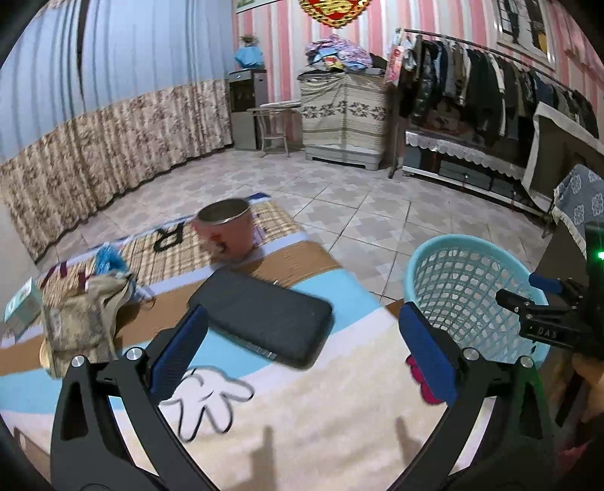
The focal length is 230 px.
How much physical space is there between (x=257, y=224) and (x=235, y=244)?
0.103 m

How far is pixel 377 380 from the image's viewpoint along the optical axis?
0.583 ft

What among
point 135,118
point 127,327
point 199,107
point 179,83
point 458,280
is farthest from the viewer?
point 199,107

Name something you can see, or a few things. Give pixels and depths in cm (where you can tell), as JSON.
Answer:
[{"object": "pink metal cup", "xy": [227, 234], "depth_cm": 28.3}, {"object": "black flat case", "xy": [264, 320], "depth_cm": 22.3}, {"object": "small teal box", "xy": [23, 306]}, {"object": "bed blanket", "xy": [302, 415], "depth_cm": 15.5}, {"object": "basket", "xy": [472, 302], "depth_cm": 34.2}, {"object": "blue scrap", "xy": [107, 260], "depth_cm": 26.1}]

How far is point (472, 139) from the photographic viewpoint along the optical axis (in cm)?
160.9

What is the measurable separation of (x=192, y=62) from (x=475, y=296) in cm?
304.6

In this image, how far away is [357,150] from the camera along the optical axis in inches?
75.67

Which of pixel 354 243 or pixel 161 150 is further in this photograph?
pixel 161 150

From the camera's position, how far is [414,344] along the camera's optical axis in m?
0.083

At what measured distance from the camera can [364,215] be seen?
1.348 m

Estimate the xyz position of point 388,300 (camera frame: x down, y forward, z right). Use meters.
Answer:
(0.235, 0.841, 0.335)

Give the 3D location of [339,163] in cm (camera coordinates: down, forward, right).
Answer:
(-73.2, 213.0, 36.0)

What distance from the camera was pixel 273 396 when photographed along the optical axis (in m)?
0.170

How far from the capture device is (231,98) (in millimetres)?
2411

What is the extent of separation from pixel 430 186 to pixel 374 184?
0.532 m

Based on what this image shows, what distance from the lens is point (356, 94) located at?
5.346 ft

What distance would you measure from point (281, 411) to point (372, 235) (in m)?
1.107

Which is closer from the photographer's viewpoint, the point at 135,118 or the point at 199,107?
the point at 135,118
